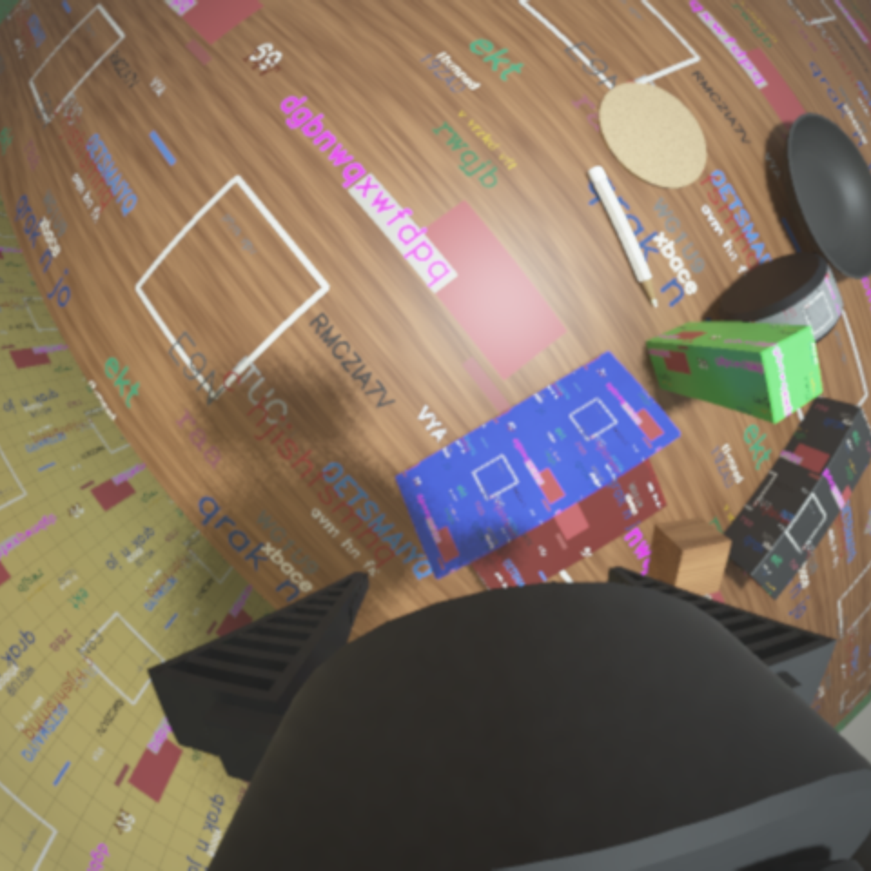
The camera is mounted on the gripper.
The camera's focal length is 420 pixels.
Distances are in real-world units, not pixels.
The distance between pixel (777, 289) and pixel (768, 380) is 92 millimetres.
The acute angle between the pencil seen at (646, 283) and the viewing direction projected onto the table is 25°.
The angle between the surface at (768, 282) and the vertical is 0°.
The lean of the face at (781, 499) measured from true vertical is 0°.
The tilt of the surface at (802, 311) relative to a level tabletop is 27°.
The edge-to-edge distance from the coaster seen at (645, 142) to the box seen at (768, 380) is 93 millimetres.
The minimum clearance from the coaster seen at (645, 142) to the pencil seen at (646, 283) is 17 millimetres.
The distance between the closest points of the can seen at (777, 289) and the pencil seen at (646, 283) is 44 millimetres.
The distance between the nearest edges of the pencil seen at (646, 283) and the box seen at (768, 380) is 19 millimetres.
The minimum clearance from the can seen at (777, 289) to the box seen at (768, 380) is 7 millimetres.
